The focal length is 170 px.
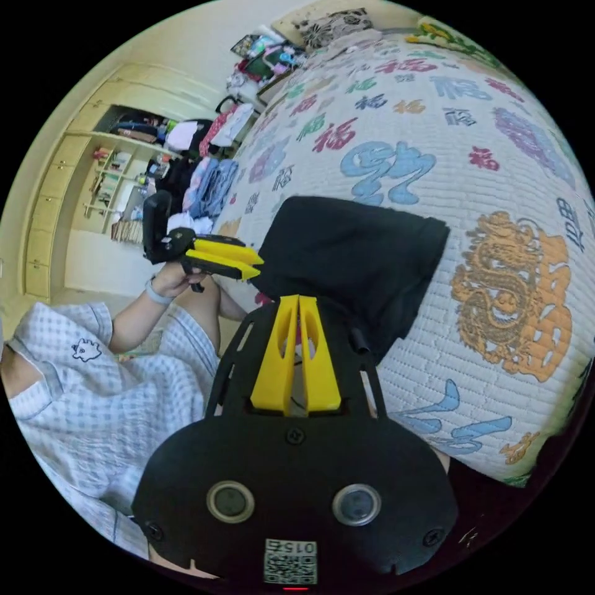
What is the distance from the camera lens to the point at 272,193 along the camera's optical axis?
348mm

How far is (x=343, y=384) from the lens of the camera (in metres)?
0.064

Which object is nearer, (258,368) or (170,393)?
(258,368)

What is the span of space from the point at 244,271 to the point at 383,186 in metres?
0.213

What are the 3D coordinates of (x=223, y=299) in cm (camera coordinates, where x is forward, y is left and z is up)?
(54.4, 24.7, 1.1)

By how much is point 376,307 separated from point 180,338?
0.446 metres

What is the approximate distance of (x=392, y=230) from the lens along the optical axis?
15.8cm

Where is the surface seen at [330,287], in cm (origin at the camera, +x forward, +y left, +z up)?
(20.1, -3.8, 1.7)

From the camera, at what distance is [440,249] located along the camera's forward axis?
0.132 metres

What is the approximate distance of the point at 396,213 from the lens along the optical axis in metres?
0.158

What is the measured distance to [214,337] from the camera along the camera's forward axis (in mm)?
457

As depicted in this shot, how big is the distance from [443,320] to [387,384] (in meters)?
0.087

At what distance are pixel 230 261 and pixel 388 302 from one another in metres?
0.190

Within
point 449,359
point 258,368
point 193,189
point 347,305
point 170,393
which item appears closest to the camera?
point 258,368

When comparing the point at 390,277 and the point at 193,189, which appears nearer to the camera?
the point at 390,277

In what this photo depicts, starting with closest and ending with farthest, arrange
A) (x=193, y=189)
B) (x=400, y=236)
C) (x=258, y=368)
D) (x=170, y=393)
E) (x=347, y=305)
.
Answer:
1. (x=258, y=368)
2. (x=400, y=236)
3. (x=347, y=305)
4. (x=170, y=393)
5. (x=193, y=189)

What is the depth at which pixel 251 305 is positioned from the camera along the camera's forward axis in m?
0.353

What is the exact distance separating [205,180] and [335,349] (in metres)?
0.729

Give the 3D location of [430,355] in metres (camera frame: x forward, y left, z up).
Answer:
(0.133, -0.127, -0.051)

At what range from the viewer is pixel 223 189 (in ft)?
1.804

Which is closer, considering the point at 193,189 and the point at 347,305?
the point at 347,305

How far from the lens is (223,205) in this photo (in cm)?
56.2

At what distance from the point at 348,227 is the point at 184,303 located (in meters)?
0.472
